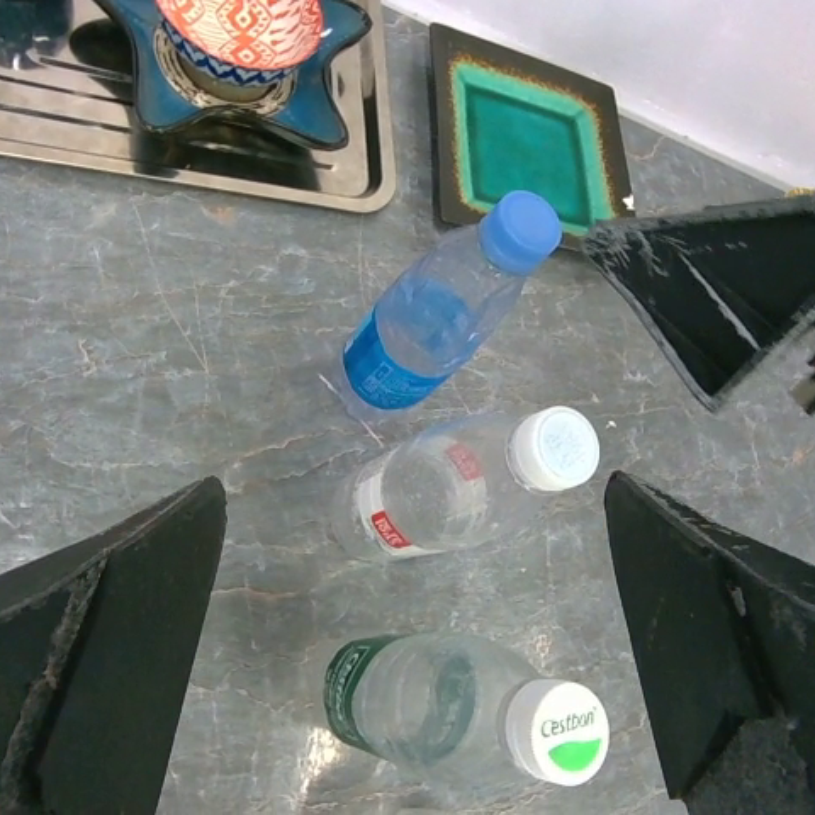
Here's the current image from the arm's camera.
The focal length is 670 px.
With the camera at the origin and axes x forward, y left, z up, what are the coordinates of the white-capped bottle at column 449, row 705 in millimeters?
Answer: (254, -10, -113)
